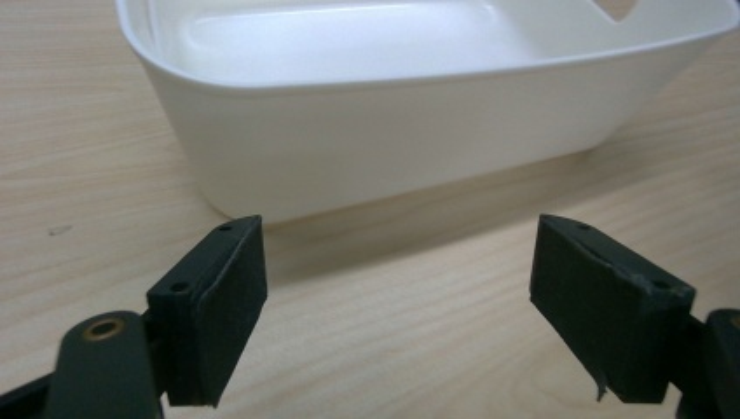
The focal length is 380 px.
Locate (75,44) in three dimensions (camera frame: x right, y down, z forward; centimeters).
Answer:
(-18.4, -10.4, 23.5)

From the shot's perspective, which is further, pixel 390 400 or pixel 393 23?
pixel 393 23

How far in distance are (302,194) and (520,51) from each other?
0.801 feet

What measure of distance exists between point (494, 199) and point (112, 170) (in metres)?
0.208

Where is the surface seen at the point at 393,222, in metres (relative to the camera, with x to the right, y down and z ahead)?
(0.012, 0.007, 0.202)

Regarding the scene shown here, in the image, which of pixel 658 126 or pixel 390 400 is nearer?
pixel 390 400

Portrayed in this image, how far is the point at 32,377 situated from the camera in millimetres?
142

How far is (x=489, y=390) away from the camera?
0.165 m

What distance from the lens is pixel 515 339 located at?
0.179m

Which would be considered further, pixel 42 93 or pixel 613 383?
pixel 42 93

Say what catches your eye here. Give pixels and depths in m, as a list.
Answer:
- white plastic tub [411,131]: 0.148 m

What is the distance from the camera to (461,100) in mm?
139

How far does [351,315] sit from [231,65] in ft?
0.588

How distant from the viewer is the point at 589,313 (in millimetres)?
77

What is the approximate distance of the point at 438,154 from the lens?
175 millimetres

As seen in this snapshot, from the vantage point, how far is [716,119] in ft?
0.990

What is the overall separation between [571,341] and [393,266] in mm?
112

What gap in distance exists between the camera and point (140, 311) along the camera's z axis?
15.9 cm
